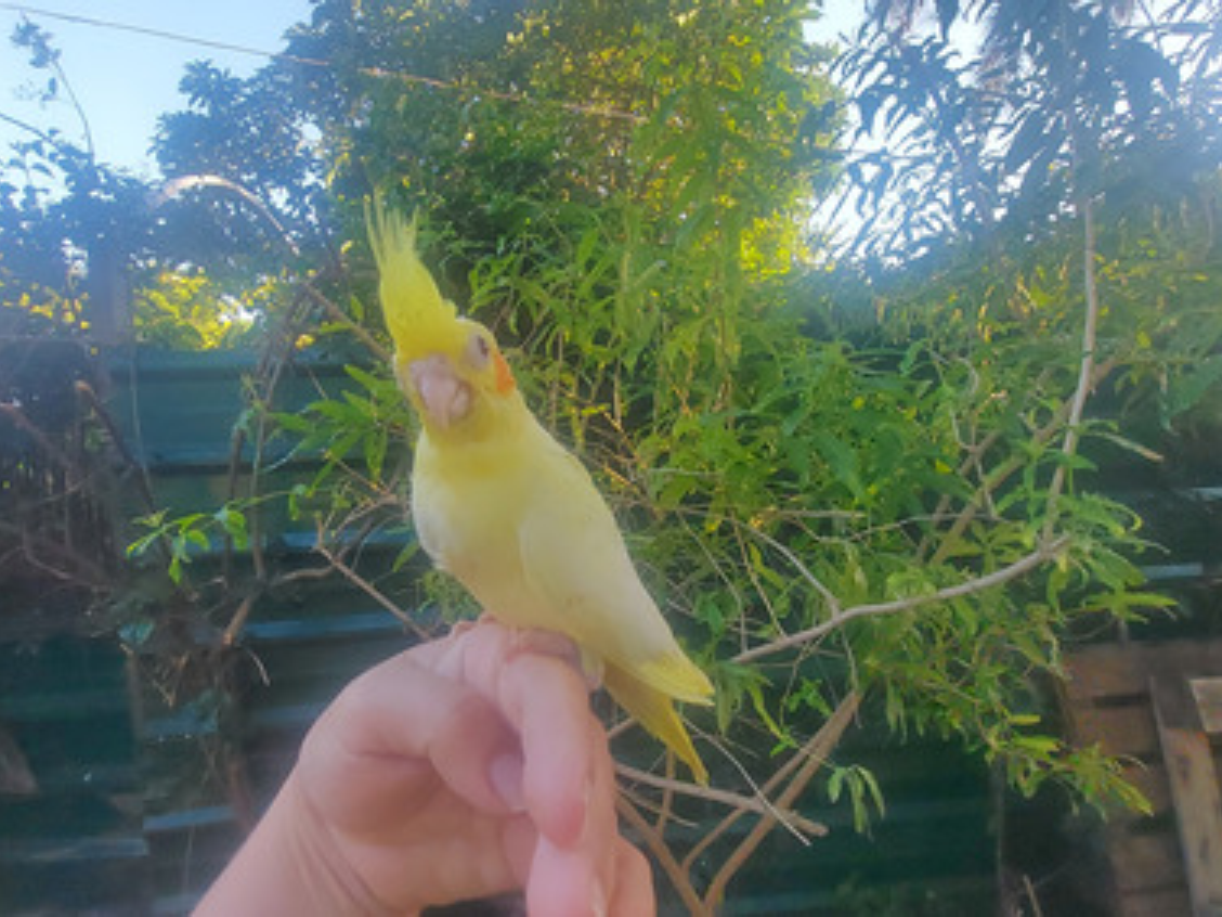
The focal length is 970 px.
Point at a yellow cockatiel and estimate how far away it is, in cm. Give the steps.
Pixel: (518, 502)
Opposite edges: (368, 216), (700, 775)
Span in pixels = sqrt((700 - 368)^2 + (775 - 216)^2) = 650 px
Physical span ≈ 25.0 cm
Depth = focal length * physical span / span in pixels = 970 * 25.0 / 650 = 37.3 cm
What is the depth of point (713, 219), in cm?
47.1
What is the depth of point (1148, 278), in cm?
50.3
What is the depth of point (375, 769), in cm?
37.4
